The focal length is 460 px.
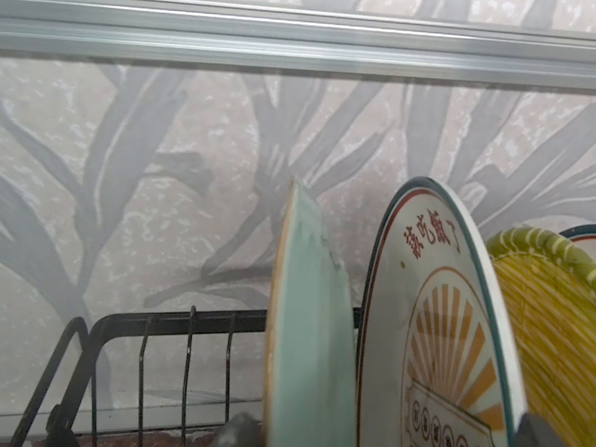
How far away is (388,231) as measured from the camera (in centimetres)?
25.2

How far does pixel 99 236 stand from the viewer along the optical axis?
429 mm

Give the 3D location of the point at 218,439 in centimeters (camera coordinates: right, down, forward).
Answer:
(-1.3, 3.6, 9.3)

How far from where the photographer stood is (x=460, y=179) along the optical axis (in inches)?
15.41

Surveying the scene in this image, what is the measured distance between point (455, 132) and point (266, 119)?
0.152 metres

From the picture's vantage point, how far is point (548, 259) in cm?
18.8

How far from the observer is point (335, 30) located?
27.6 cm

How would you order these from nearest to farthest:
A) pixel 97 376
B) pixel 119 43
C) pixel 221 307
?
pixel 119 43 → pixel 221 307 → pixel 97 376

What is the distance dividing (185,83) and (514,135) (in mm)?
262

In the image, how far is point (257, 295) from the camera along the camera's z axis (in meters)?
0.473

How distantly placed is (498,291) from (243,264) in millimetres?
345

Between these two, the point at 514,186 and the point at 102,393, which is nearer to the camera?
the point at 514,186

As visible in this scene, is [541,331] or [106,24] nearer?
[541,331]

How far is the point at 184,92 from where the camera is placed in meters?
0.348

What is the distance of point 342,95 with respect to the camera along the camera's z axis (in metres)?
0.345

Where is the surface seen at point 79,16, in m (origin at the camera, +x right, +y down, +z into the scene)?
(-0.121, -0.110, 0.280)

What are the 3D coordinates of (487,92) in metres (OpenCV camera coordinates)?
(0.150, -0.096, 0.340)

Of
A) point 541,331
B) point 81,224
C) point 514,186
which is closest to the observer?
point 541,331

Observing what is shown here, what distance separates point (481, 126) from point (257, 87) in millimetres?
181

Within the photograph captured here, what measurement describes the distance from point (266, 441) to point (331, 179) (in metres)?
0.301

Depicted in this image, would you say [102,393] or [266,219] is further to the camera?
[102,393]

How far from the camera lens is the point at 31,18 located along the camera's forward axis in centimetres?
28.5

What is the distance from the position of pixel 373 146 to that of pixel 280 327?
278 millimetres
